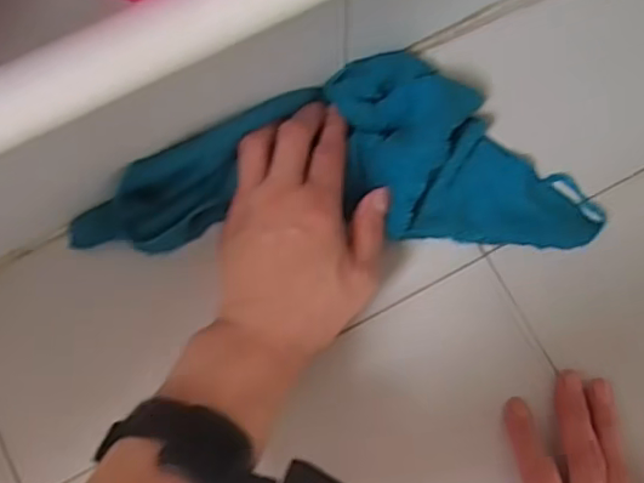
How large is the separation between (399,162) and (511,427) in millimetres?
160

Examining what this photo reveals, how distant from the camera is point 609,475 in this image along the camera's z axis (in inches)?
14.40

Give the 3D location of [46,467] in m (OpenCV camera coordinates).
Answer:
(-0.155, 0.127, 0.390)

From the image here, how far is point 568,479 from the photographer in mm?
365

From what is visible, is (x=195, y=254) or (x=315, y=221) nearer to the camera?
(x=315, y=221)

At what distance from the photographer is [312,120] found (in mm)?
405

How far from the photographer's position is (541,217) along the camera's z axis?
41.1cm

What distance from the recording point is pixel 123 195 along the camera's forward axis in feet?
1.289

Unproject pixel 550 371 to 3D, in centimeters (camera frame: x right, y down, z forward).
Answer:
(13.1, 7.4, 39.5)

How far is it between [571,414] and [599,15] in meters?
0.262

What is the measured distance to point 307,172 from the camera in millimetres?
386

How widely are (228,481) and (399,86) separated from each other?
252 millimetres

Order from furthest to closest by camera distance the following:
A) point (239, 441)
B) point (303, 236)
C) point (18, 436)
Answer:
point (18, 436), point (303, 236), point (239, 441)

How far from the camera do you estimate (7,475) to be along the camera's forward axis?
394mm

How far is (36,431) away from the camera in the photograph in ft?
1.295

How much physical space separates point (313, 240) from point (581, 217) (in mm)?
169

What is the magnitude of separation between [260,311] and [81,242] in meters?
0.135

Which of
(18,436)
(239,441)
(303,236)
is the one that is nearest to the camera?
(239,441)

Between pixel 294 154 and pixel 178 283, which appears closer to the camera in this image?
pixel 294 154

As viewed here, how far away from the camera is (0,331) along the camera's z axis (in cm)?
40.6

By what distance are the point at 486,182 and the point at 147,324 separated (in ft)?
0.725

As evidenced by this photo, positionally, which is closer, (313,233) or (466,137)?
(313,233)

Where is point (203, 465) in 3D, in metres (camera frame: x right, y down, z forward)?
(-0.049, 0.092, 0.286)
